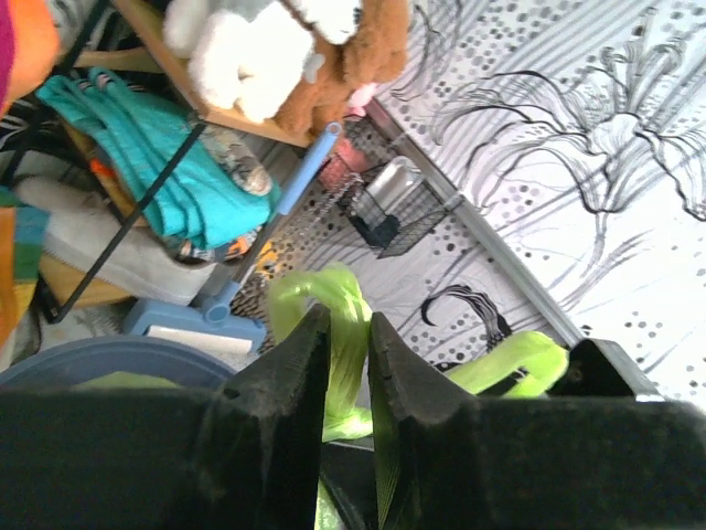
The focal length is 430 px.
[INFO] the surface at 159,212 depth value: 50.7 cm
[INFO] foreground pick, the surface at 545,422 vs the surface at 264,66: the surface at 545,422
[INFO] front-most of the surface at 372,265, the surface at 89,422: the surface at 89,422
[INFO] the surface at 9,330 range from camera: 48.7 cm
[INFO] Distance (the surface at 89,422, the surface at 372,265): 88.1 cm
